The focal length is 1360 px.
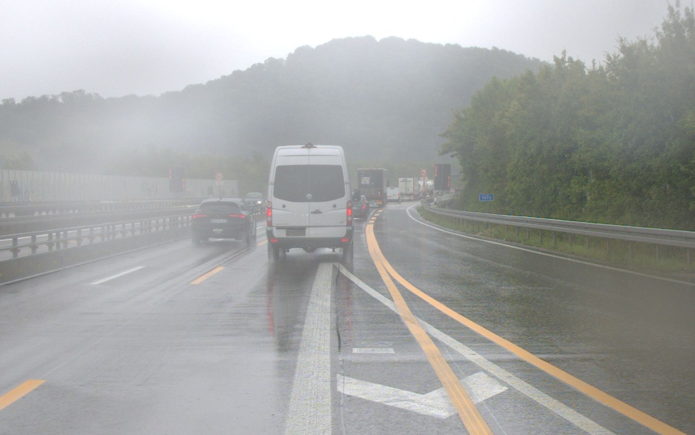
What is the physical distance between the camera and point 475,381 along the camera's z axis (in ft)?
36.9

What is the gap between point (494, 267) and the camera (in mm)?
51295

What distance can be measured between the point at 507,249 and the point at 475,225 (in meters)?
8.71

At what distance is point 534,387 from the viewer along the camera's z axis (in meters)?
10.8

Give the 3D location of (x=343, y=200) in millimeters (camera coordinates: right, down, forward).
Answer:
(-86, -372, 29884)

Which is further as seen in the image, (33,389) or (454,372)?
(454,372)

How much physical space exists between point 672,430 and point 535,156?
55.8 metres

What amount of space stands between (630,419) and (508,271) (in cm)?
4239

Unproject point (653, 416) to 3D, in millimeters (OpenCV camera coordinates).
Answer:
(2120, 1367, 9425)

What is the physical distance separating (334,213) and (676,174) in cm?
1234

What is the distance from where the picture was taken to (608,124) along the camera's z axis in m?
51.8

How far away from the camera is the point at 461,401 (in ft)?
32.6

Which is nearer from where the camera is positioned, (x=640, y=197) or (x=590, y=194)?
(x=640, y=197)

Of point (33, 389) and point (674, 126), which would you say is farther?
point (674, 126)

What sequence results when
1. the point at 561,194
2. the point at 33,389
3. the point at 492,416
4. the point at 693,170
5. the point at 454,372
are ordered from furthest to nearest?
the point at 561,194 > the point at 693,170 > the point at 454,372 > the point at 33,389 > the point at 492,416

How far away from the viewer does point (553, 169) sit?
6038cm

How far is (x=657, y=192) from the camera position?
4181cm

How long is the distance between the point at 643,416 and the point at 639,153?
34480mm

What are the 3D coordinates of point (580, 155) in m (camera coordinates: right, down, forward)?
(9.23, -2.44, 53.78)

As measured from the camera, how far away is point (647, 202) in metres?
41.5

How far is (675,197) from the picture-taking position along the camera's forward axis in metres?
38.7

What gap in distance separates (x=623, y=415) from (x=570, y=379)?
174 centimetres

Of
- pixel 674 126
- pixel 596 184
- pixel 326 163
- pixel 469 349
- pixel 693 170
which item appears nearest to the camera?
pixel 469 349
